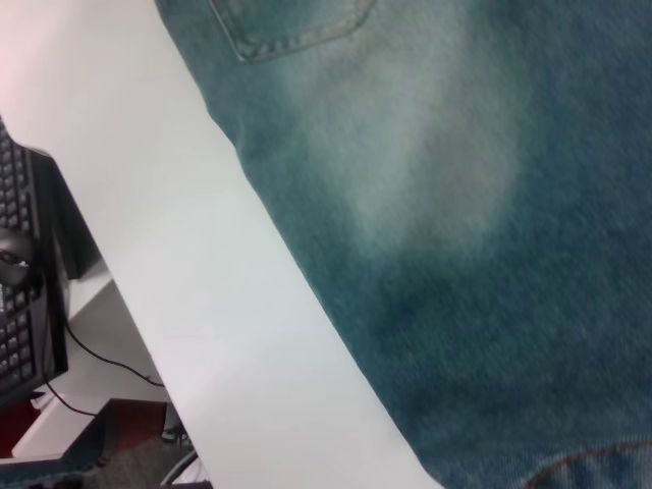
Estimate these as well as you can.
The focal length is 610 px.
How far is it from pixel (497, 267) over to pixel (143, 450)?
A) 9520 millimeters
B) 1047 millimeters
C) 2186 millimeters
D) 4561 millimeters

B

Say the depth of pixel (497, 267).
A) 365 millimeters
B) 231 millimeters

B

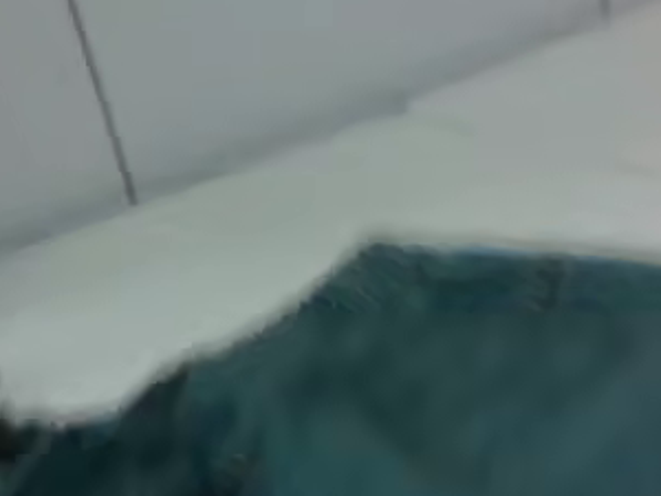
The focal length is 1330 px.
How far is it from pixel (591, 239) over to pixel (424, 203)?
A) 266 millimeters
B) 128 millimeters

B

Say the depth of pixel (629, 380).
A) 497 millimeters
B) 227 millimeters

A

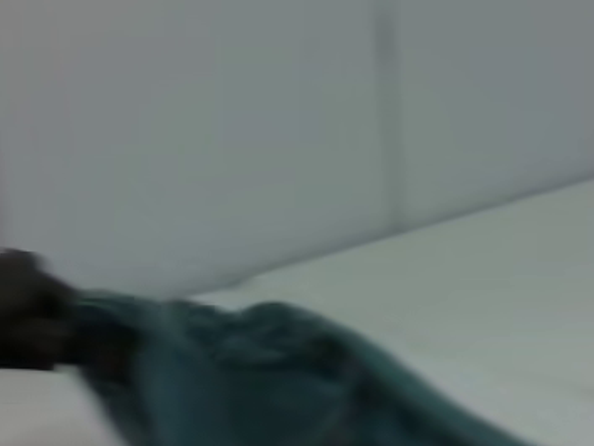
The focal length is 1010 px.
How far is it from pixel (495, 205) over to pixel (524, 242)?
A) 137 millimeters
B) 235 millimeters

A

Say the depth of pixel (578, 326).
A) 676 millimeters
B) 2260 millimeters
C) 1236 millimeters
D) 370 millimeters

A

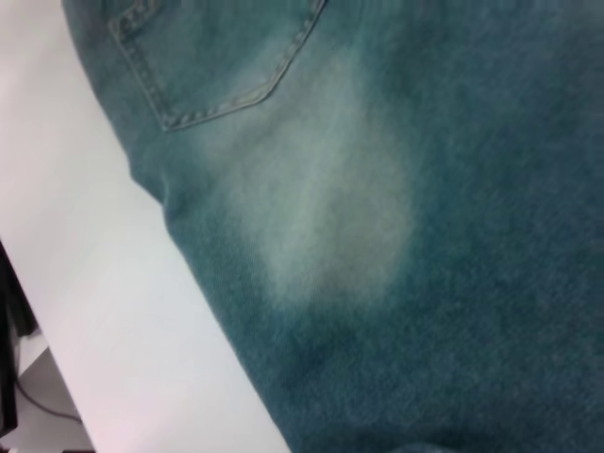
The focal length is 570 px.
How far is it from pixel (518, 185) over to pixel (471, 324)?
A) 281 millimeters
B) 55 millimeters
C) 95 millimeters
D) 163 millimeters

B

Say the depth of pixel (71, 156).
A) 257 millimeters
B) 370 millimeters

B

